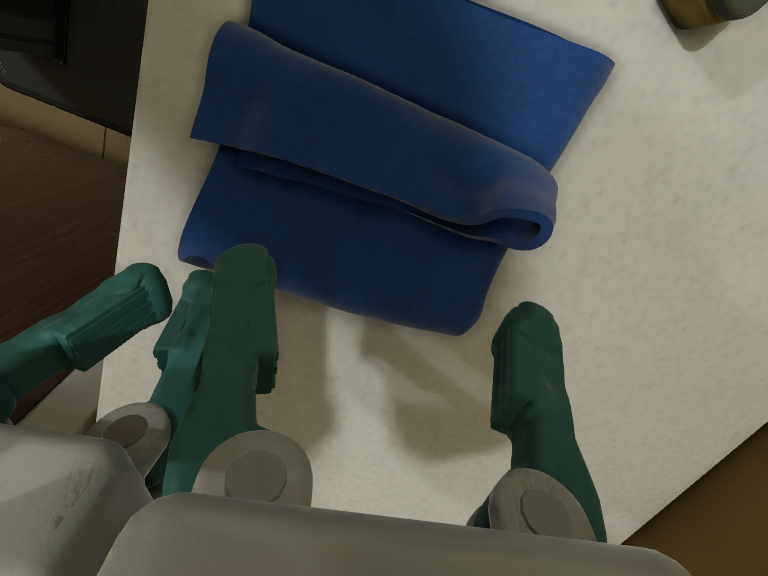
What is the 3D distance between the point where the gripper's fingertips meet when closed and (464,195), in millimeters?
62

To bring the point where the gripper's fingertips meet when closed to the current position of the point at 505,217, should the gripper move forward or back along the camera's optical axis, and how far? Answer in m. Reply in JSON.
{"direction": "forward", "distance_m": 0.034}

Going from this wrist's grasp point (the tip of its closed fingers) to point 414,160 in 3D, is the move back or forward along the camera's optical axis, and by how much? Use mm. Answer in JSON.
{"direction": "forward", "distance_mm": 27}

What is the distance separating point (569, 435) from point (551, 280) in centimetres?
15.3

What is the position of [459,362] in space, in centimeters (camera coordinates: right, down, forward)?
(5.0, 4.9, 24.8)

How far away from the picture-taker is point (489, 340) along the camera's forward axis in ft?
0.790

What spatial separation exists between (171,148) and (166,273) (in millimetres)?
69

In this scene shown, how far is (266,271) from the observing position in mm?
103

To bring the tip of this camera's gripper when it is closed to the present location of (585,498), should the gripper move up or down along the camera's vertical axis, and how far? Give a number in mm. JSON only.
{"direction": "down", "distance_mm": 37}

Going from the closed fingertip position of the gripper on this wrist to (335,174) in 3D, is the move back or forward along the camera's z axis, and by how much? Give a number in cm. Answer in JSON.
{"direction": "forward", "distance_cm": 2.8}

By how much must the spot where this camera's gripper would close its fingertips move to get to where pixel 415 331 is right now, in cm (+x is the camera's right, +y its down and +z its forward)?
(1.7, 2.3, 11.2)

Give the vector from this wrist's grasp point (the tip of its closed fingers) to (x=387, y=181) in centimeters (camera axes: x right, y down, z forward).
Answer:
(-0.1, -4.7, 2.8)

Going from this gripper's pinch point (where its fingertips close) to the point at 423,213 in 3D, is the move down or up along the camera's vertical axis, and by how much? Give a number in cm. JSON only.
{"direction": "up", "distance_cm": 3.7}

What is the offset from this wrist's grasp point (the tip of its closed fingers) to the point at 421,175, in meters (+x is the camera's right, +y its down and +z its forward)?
(0.013, -0.049, 0.028)

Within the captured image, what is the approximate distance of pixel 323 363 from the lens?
0.801ft

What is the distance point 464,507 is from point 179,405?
296mm

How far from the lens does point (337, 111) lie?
0.147 metres

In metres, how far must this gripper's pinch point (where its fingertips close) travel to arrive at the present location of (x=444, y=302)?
0.075

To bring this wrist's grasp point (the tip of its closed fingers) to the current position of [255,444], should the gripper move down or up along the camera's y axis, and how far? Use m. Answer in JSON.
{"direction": "down", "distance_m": 0.023}

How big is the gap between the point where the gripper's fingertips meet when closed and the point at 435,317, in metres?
0.078
